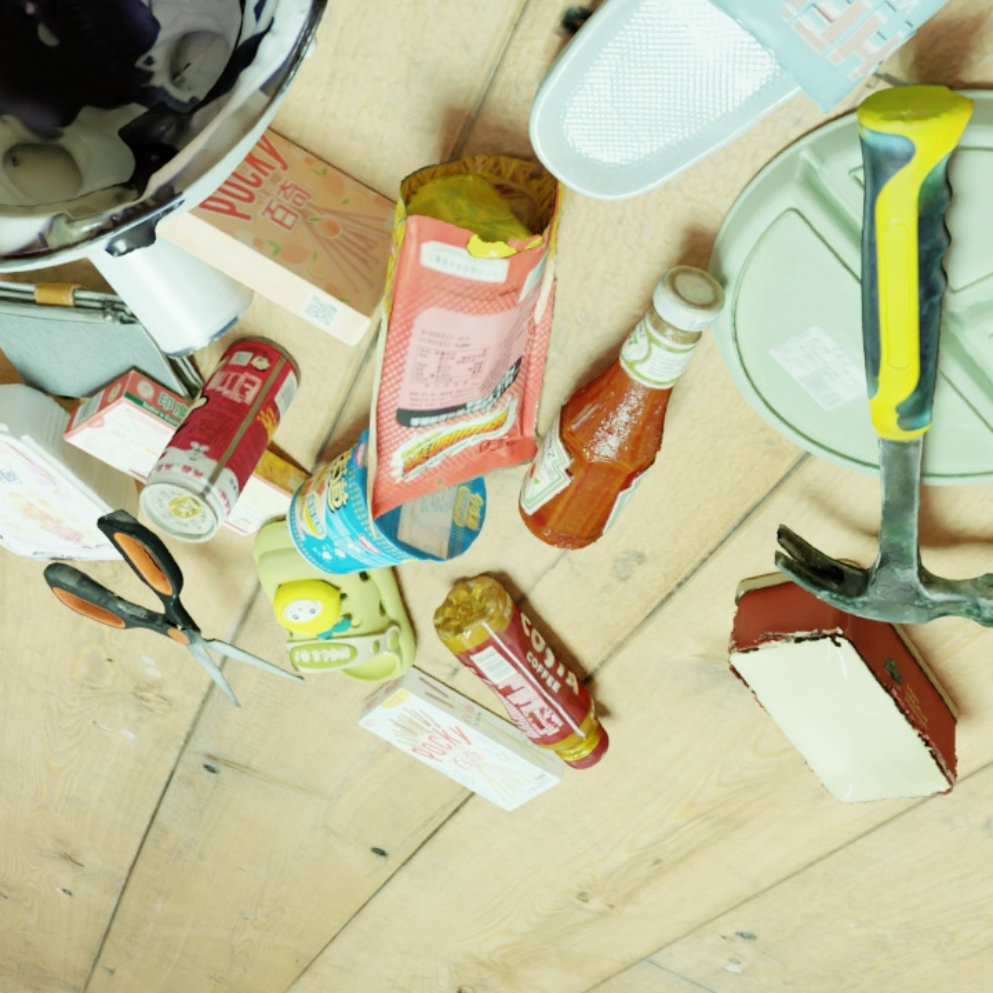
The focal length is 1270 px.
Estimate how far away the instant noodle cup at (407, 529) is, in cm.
81.4
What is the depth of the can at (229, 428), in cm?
77.5
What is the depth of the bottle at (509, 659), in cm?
92.2
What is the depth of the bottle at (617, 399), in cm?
70.2
